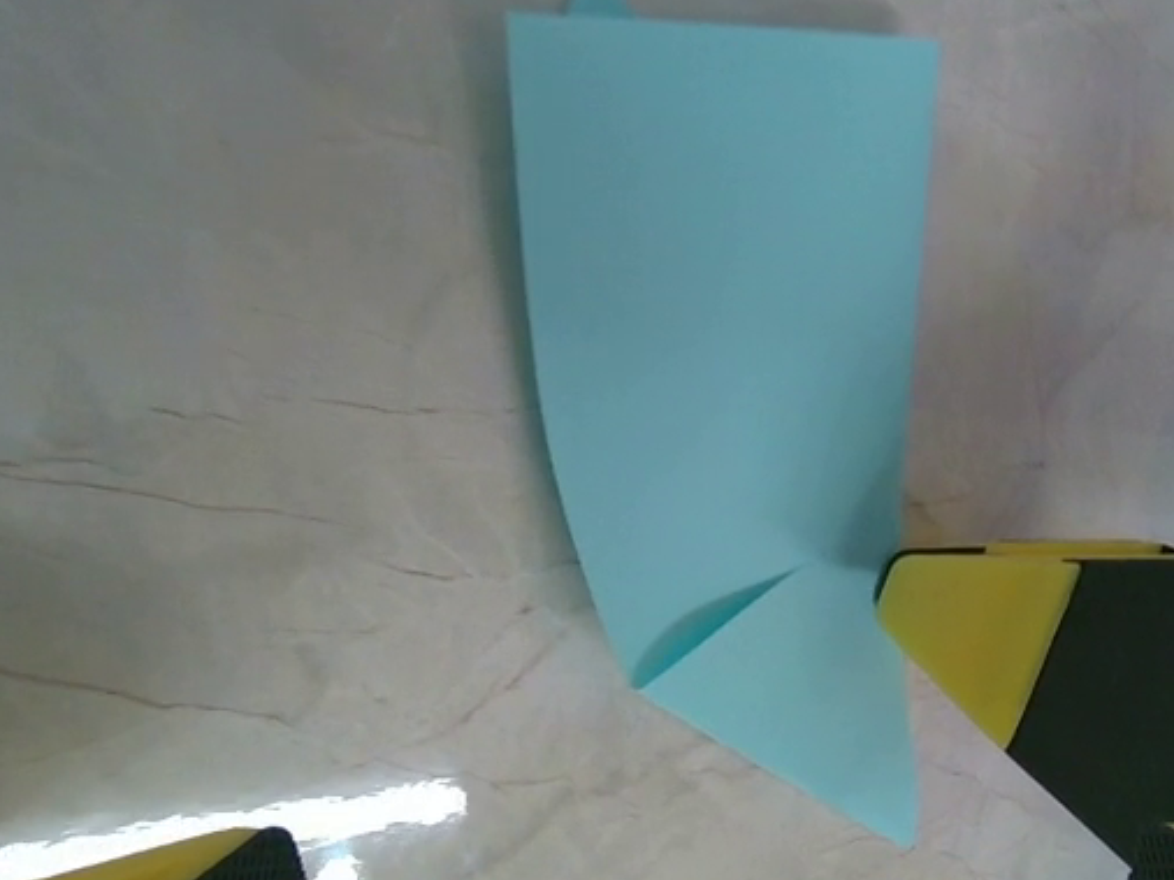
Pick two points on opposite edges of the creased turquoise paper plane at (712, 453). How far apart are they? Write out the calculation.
Real size ≈ 12.5 cm
Edges: (705, 732), (723, 26)
Size in pixels = √((723 - 705)² + (732 - 26)²) = 706 px
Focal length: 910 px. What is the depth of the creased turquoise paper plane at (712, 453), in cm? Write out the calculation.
Distance from the camera = focal length · real size / size in pixels = 910 · 12.5 / 706 = 16.1 cm
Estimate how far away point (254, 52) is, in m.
0.101
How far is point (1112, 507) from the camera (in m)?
0.304
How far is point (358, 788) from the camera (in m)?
0.129
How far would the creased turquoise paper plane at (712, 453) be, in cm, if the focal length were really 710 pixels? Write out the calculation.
Distance from the camera = focal length · real size / size in pixels = 710 · 12.5 / 706 = 12.6 cm
